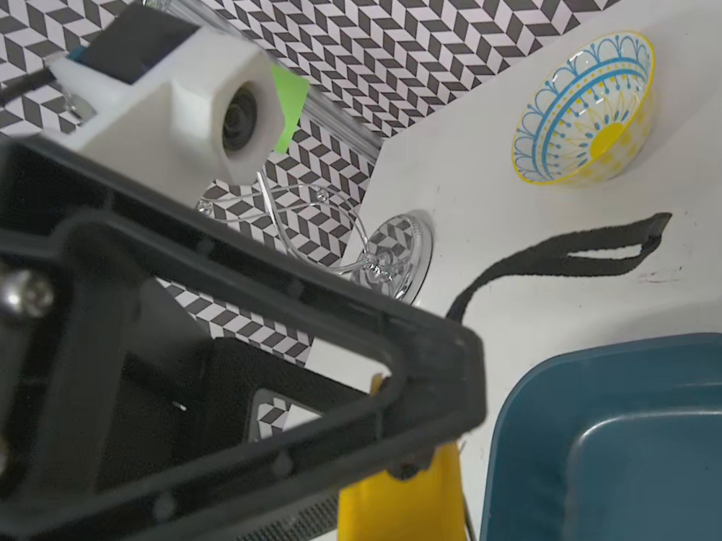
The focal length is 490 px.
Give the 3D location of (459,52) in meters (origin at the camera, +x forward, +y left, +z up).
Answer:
(0.575, -0.117, 0.240)

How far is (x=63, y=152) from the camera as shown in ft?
0.255

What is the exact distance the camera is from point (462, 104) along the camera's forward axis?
2.039 feet

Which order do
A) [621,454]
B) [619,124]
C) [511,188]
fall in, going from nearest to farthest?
[621,454]
[619,124]
[511,188]

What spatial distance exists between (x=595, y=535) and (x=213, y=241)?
280 mm

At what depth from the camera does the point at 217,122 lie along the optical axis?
12.9 centimetres

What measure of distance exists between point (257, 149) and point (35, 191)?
0.077 m

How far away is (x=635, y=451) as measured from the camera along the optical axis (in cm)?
26.5

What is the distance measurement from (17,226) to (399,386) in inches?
2.61

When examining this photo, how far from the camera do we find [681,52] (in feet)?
1.214

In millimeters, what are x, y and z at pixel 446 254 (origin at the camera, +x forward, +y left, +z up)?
(507, -92, 15)

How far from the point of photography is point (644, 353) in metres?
0.244

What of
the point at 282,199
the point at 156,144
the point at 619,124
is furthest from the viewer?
the point at 282,199

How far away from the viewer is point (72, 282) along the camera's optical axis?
7.9 centimetres

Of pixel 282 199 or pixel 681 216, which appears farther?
pixel 282 199

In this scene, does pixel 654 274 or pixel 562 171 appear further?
pixel 562 171

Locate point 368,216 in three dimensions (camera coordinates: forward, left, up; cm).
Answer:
(71.3, -1.4, 7.3)

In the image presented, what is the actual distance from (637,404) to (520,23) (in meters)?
0.396

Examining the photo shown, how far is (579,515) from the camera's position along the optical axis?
275mm

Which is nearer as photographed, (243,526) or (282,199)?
(243,526)

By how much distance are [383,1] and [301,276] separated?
21.75 inches

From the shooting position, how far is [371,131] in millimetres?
770
